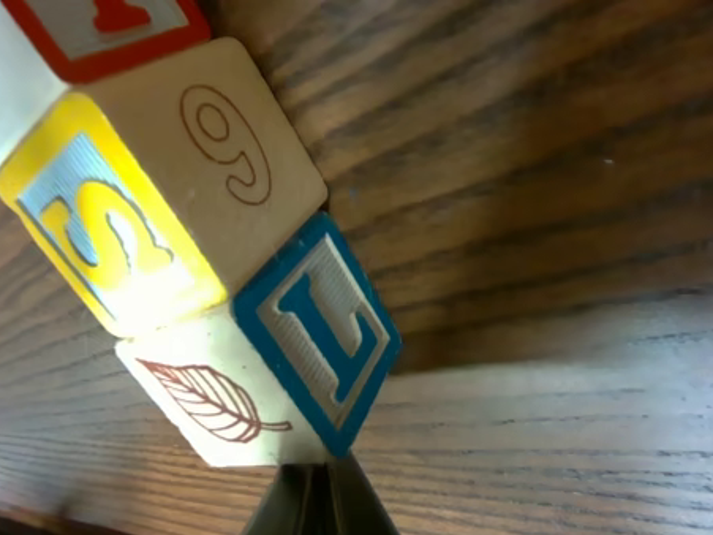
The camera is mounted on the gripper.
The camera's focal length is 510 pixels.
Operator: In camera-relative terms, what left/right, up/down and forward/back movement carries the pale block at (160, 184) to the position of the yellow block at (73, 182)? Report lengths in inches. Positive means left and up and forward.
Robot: +0.5, +0.0, +0.2
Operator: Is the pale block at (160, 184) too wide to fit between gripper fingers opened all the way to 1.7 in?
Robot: No
